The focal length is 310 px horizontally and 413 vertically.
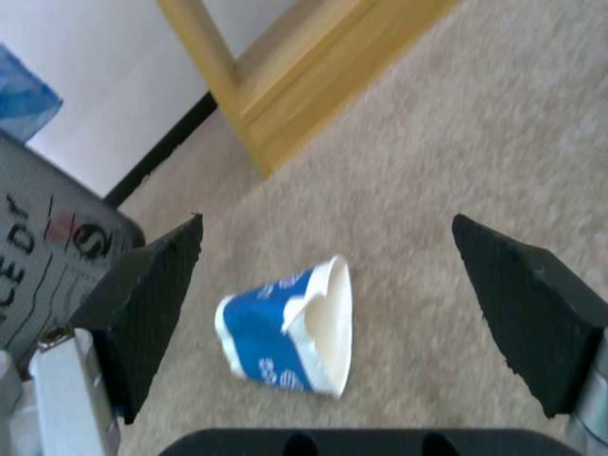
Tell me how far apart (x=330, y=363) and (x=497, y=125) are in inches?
9.72

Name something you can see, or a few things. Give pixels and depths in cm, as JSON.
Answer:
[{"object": "cup", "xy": [292, 336], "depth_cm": 24.4}]

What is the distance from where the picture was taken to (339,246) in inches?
13.93

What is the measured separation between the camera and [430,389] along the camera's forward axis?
0.721 ft

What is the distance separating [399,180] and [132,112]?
0.986 meters

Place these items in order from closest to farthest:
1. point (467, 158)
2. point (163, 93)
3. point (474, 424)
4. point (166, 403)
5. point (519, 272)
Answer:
point (519, 272), point (474, 424), point (467, 158), point (166, 403), point (163, 93)

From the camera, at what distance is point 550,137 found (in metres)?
0.270

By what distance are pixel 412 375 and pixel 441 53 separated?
36.5 cm

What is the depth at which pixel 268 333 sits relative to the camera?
25.8 centimetres

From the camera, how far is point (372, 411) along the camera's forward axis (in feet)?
0.774

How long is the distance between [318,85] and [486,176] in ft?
0.962

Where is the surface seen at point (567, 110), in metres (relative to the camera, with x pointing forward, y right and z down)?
(0.274, 0.235, -0.077)

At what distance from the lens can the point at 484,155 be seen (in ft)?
0.989

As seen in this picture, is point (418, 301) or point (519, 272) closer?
point (519, 272)

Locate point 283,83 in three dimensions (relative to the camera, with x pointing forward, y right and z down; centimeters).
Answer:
(49.0, -3.5, -16.9)

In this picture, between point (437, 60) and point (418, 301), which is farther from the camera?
point (437, 60)

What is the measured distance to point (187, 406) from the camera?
35.9 cm

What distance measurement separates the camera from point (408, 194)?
1.097 ft
